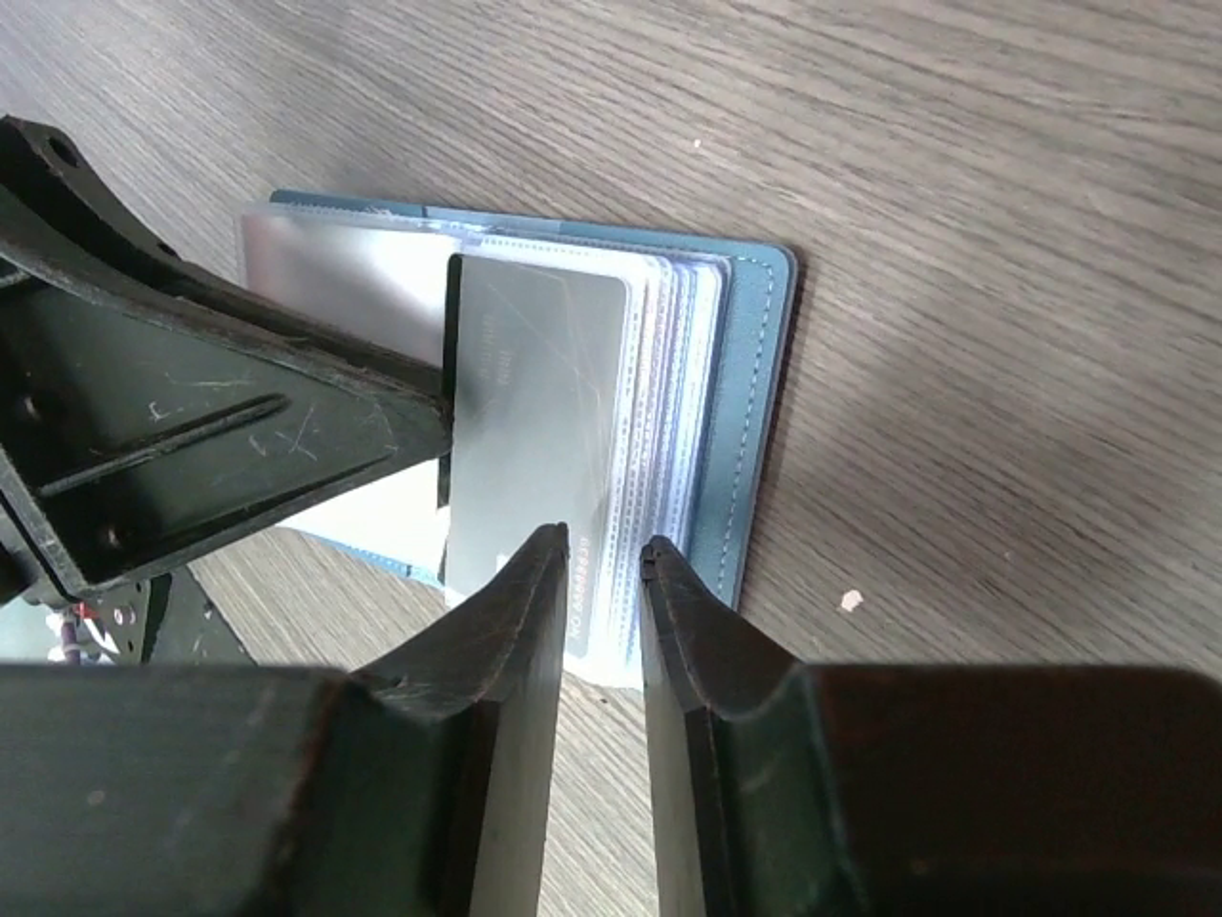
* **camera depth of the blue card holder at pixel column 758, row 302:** 6 in
